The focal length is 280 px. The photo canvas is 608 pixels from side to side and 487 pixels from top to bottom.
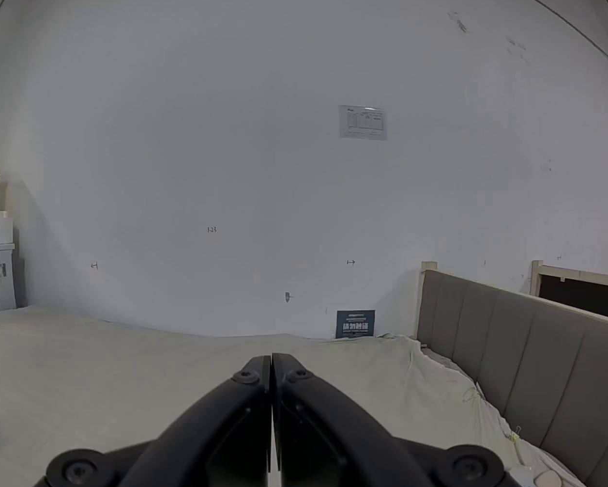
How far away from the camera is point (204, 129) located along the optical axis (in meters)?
1.12

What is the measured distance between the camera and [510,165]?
1.22 m

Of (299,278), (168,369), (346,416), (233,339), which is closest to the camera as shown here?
(346,416)

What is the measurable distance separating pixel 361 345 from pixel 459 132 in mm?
1128

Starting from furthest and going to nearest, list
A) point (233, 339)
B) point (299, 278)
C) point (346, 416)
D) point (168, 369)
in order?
point (299, 278) → point (233, 339) → point (168, 369) → point (346, 416)

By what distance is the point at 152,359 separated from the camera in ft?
2.58

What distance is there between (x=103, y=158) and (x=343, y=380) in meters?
1.44

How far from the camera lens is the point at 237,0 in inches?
43.21

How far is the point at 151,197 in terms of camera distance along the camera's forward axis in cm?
112.1

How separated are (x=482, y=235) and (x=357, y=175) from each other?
72.7 cm

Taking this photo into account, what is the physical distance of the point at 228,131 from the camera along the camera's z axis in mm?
1133

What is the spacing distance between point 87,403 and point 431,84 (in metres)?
1.85

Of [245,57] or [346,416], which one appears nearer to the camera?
[346,416]

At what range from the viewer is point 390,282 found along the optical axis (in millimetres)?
1203

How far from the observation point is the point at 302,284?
117.9cm

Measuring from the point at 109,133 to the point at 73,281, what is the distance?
80.4cm

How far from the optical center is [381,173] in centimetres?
118.3

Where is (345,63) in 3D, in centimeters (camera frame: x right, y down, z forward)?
(22.3, -87.1, 114.9)

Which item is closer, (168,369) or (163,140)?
(168,369)

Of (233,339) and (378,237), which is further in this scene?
(378,237)

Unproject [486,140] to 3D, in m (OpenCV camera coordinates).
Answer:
(0.985, -0.535, 1.205)

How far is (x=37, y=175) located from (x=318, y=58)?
171.6 centimetres

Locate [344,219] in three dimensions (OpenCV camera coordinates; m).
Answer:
(0.178, -0.102, 1.181)
